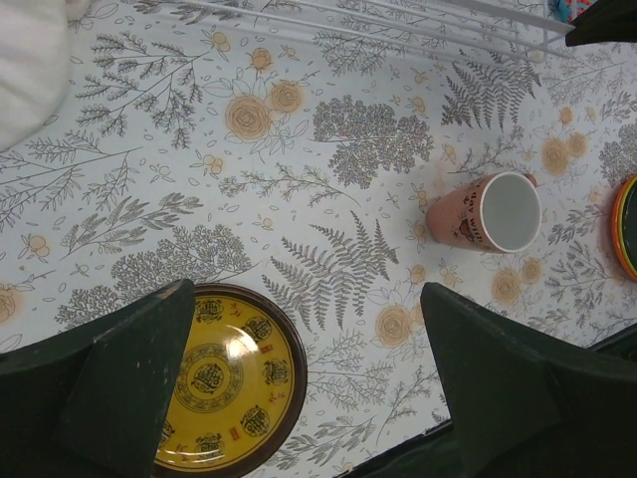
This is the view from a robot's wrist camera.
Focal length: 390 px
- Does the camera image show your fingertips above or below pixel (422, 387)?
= above
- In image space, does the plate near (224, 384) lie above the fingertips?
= nope
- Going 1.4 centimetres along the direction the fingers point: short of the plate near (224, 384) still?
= yep
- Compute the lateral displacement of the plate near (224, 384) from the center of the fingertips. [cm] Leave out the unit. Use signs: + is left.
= 6.9
